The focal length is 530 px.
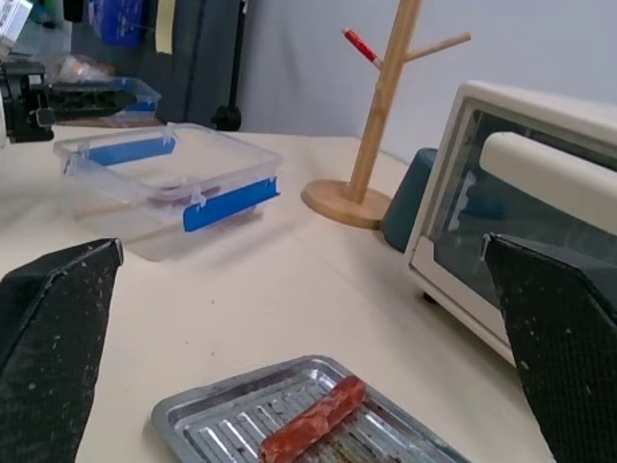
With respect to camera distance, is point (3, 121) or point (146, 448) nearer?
point (146, 448)

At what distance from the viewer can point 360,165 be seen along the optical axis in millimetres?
662

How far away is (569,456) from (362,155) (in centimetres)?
60.0

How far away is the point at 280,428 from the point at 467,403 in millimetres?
151

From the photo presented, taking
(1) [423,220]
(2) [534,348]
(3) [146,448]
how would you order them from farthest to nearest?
1. (1) [423,220]
2. (3) [146,448]
3. (2) [534,348]

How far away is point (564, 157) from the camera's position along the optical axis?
33.1cm

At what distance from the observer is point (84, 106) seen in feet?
1.381

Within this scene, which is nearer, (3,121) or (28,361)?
(28,361)

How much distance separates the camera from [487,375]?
406 millimetres

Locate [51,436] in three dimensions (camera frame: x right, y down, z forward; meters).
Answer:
(-0.034, 0.028, 0.069)

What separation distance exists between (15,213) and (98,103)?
5.09 inches

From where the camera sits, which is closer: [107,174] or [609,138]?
[609,138]

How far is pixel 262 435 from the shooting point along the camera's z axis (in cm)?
28.9

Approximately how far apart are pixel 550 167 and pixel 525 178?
1.7 cm

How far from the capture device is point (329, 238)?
1.920ft

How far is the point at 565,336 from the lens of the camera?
7.8cm

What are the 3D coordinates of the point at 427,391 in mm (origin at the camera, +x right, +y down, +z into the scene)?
(82, 110, 369)

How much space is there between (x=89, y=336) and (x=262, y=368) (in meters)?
0.256

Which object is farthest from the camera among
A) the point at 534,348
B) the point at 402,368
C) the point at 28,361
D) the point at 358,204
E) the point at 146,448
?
the point at 358,204

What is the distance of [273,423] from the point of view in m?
0.300

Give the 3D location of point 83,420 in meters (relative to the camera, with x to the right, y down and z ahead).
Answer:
(-0.035, 0.030, 0.082)

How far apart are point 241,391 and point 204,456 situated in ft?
0.172

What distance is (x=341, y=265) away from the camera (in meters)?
0.531
